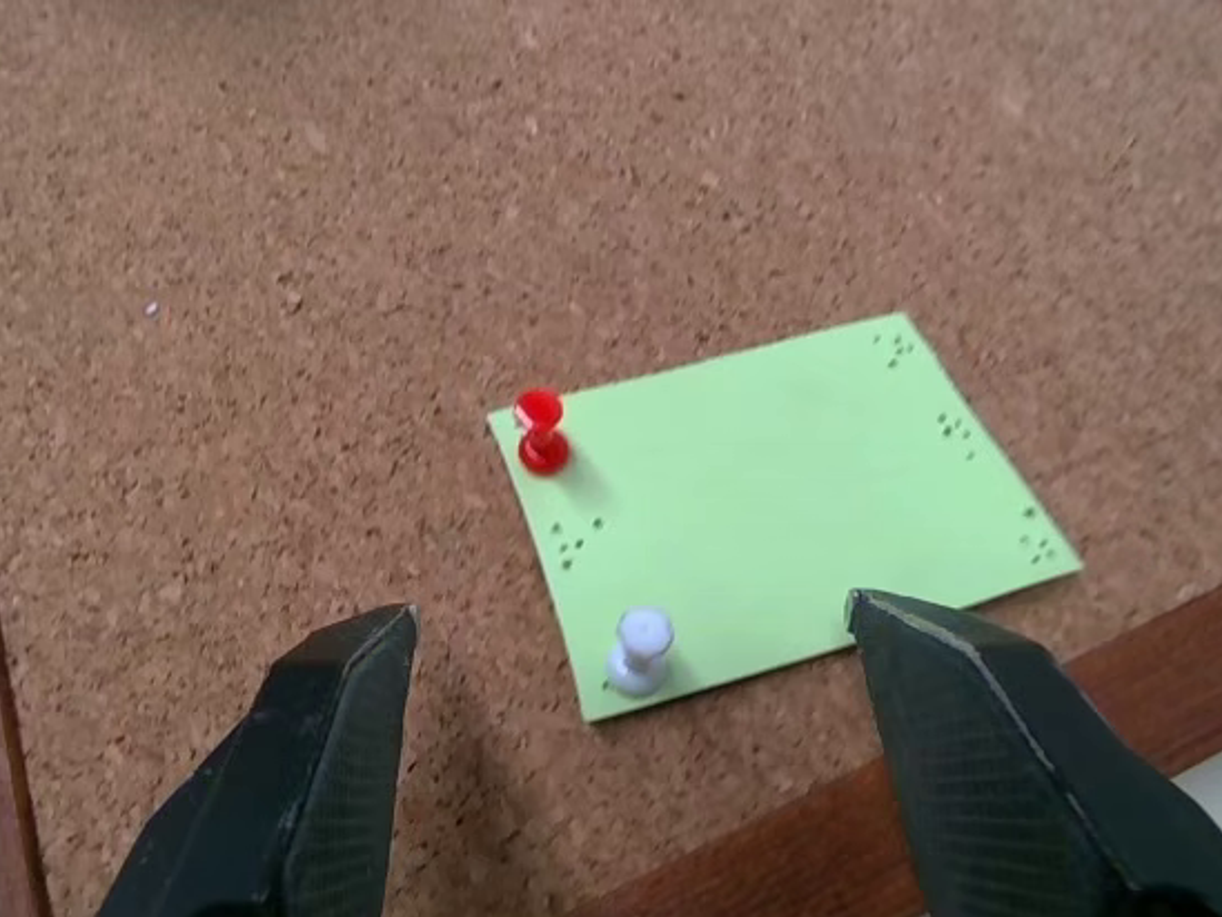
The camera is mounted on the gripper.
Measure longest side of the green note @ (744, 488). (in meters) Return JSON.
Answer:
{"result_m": 0.072}
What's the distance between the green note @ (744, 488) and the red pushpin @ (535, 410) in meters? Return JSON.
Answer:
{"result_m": 0.034}
